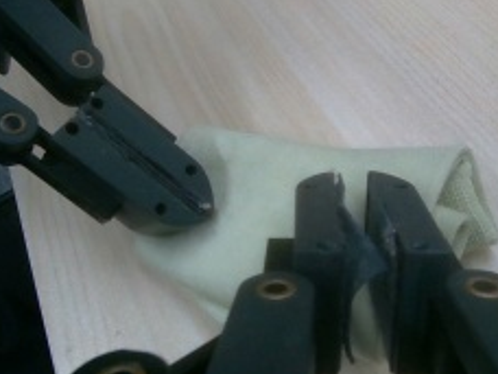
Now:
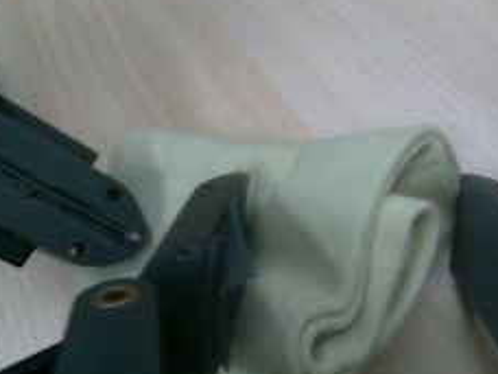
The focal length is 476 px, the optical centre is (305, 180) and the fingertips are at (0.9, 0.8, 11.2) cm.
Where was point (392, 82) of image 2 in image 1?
[419, 110]
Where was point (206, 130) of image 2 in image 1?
[254, 135]
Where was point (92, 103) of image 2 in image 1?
[152, 103]
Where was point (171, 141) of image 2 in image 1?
[234, 136]
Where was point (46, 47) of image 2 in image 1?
[112, 51]
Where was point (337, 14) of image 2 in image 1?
[375, 50]
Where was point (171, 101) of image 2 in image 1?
[224, 108]
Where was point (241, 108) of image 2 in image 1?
[286, 120]
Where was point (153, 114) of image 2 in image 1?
[208, 118]
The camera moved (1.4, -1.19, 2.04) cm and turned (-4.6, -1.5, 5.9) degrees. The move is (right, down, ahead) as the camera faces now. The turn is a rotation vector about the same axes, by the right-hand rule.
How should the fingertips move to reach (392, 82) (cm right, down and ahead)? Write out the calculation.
In image 1: (419, 110)
Lens distortion: small
Without the rotation = (419, 110) rotated by (4.6, 1.5, -5.9) degrees = (424, 58)
Parallax in x = 424 - 392 = 32 px
Pixels from centre = 424 - 305 = 119 px
Depth = (focal length * move right - pixels from centre * move ahead) / parallax = (476 * 1.4 - 119 * 2.04) / 32 = (666.4 - 242.76) / 32 = 423.64 / 32 = 13.2 cm
Right of the camera = (x - centre x) * depth / focal length = (392 - 305) * 13.2 / 476 = 2.4 cm
Down from the camera = (y - centre y) * depth / focal length = (82 - 180) * 13.2 / 476 = -2.7 cm
Offset = (right, down, depth) - fingertips = (2.4, -2.7, 13.2) - (0.9, 0.8, 11.2) = (1.5, -3.5, 2.0) cm
Between the fingers? no
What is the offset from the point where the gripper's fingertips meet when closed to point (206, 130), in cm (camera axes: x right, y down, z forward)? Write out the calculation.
In image 1: (254, 135)
Lens distortion: small
Without the rotation = (254, 135) rotated by (4.6, 1.5, -5.9) degrees = (260, 101)
Parallax in x = 260 - 206 = 54 px
Pixels from centre = 260 - 305 = -45 px
Depth = (focal length * move right - pixels from centre * move ahead) / parallax = (476 * 1.4 - (-45) * 2.04) / 54 = (666.4 - (-91.8)) / 54 = 758.2 / 54 = 14.0 cm
Right of the camera = (x - centre x) * depth / focal length = (206 - 305) * 14.0 / 476 = -2.9 cm
Down from the camera = (y - centre y) * depth / focal length = (130 - 180) * 14.0 / 476 = -1.5 cm
Offset = (right, down, depth) - fingertips = (-2.9, -1.5, 14.0) - (0.9, 0.8, 11.2) = (-3.8, -2.3, 2.8) cm
Between the fingers? no
